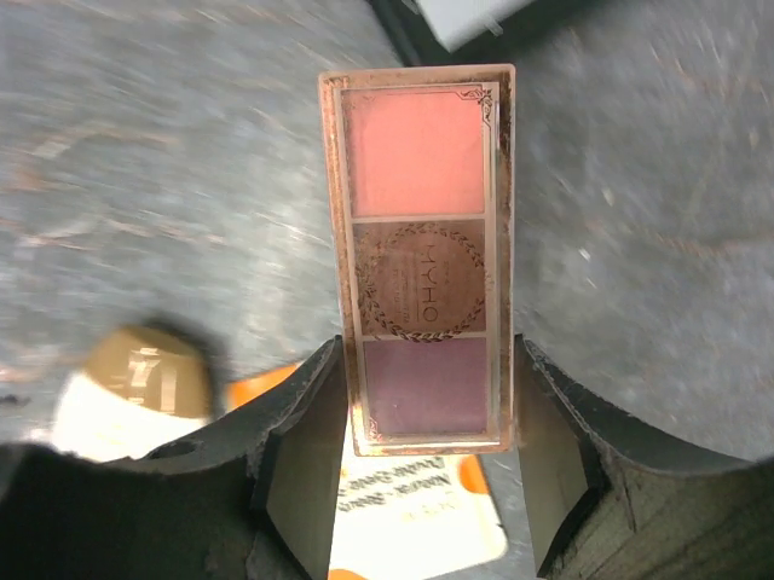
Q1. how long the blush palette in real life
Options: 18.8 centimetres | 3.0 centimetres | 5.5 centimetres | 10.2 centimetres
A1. 10.2 centimetres

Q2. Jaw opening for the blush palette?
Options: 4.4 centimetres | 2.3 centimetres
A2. 4.4 centimetres

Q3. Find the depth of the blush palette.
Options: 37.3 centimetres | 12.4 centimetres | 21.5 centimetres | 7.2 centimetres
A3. 12.4 centimetres

